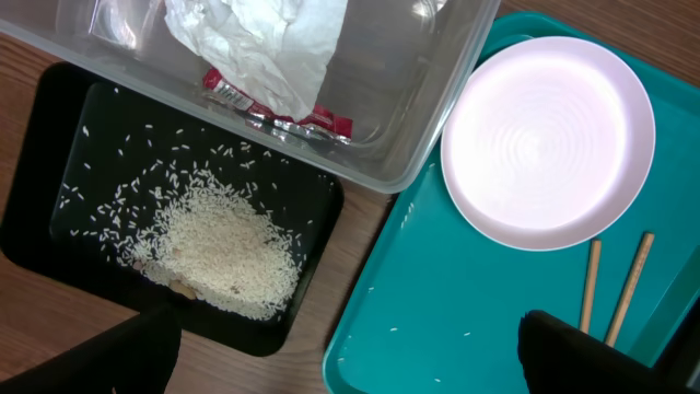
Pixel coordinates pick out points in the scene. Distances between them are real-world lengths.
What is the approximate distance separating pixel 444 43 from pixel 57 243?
16.37 inches

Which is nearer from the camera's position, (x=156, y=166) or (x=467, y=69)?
(x=467, y=69)

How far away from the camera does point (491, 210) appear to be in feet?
1.103

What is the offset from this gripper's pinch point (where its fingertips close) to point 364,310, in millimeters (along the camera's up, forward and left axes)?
(-79, 264, -15)

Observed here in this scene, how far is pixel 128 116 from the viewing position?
0.328 metres

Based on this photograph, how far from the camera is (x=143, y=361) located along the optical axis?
0.261ft

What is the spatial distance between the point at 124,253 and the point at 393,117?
295mm

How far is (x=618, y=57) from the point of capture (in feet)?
1.012

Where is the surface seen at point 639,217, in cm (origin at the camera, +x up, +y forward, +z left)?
(-1.8, 33.8, -27.7)

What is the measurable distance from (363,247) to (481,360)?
172mm

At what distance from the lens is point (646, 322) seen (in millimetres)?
356

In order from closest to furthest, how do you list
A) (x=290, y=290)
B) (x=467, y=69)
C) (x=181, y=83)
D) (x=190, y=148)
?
1. (x=467, y=69)
2. (x=181, y=83)
3. (x=190, y=148)
4. (x=290, y=290)

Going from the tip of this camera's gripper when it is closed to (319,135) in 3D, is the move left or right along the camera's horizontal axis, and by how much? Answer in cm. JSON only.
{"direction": "left", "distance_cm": 2.4}

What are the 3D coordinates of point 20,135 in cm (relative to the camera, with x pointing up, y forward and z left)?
(6.0, 33.6, 31.6)

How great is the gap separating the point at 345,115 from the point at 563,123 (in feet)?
0.658

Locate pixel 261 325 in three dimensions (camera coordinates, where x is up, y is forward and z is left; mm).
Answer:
(-130, 362, 91)

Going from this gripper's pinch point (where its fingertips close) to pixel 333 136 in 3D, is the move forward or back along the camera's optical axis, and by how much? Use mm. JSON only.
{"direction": "forward", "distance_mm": 195}

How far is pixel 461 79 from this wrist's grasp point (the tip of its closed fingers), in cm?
17.9

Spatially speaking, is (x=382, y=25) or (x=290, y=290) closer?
(x=382, y=25)

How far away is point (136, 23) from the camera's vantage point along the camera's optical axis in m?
0.317

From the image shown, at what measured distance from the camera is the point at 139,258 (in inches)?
13.81

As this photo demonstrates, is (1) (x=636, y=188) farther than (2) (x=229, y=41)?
Yes

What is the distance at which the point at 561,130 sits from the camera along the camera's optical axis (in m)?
0.324

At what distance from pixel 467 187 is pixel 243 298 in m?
0.245

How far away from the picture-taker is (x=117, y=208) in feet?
1.124

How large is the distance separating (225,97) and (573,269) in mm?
363

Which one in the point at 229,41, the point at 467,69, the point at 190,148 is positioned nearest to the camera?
the point at 467,69
